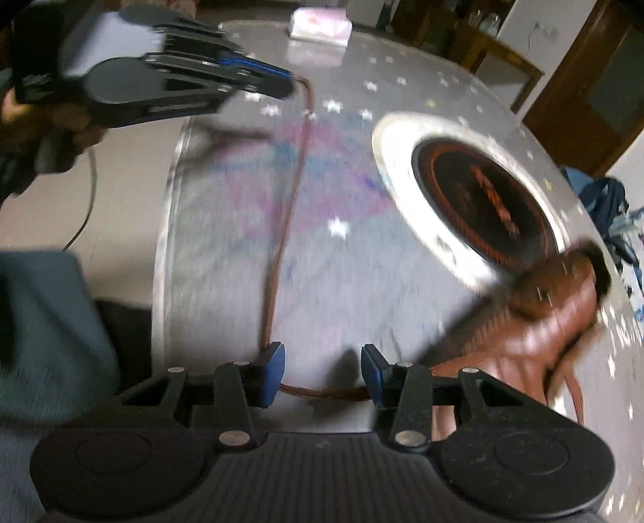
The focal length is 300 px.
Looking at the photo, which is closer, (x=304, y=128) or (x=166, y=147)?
(x=304, y=128)

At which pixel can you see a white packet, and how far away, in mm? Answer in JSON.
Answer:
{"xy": [320, 24], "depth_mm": 433}

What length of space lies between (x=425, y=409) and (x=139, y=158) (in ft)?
5.249

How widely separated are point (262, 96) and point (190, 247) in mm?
236

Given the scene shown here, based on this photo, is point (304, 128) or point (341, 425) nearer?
point (341, 425)

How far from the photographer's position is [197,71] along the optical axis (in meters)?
0.139

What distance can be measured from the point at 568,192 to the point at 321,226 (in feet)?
1.853

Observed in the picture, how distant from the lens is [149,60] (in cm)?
12.3

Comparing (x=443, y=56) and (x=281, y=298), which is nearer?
(x=281, y=298)

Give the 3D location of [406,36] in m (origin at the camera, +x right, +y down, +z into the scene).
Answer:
(1.167, -3.355, 2.999)

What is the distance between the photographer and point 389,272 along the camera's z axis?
22.9cm

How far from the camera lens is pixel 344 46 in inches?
18.96

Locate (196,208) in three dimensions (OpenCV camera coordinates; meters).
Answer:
(-0.099, -0.055, 0.217)

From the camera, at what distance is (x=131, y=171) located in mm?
1154

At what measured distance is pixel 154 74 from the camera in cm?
12.3

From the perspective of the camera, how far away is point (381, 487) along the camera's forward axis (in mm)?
40

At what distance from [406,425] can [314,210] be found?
204mm

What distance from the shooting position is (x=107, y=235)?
987mm
